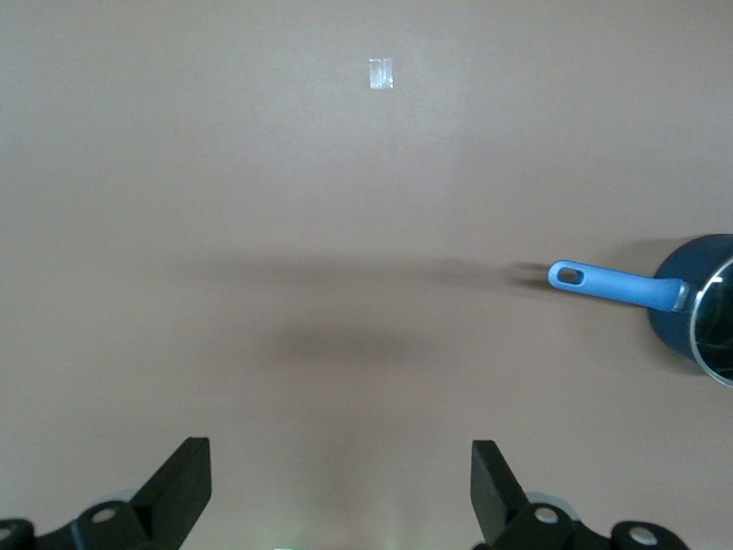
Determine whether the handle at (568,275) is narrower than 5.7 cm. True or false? True.
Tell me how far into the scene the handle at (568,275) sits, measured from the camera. 45.1 cm.
